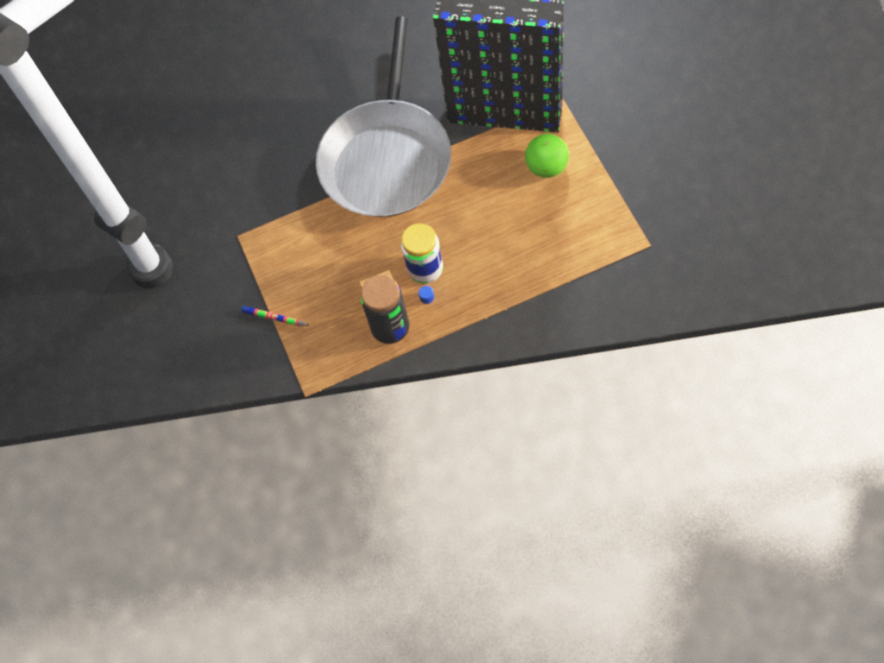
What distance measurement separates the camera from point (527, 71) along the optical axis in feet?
6.63

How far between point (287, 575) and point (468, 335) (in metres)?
1.02

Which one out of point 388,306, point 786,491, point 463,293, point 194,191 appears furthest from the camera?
point 786,491

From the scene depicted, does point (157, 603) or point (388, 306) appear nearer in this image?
point (388, 306)

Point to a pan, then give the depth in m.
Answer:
(384, 150), 2.183 m

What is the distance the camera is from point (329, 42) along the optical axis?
2303 mm

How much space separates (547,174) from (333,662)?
124.7 centimetres

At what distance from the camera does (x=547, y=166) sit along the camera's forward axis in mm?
2082

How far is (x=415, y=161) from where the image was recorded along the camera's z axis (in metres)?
2.17

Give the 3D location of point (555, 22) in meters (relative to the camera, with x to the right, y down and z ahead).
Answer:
(0.179, -0.487, 1.910)

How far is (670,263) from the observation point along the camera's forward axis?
204.8 cm

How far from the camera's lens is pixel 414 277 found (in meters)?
2.05

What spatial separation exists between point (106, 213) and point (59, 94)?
1.711ft

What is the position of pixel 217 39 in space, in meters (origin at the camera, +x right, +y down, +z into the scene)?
(-0.431, -0.562, 2.329)

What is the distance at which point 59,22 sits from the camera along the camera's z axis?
2380mm

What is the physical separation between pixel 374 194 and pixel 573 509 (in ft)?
3.32

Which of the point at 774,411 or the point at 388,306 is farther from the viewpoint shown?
the point at 774,411

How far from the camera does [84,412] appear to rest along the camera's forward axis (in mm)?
2025
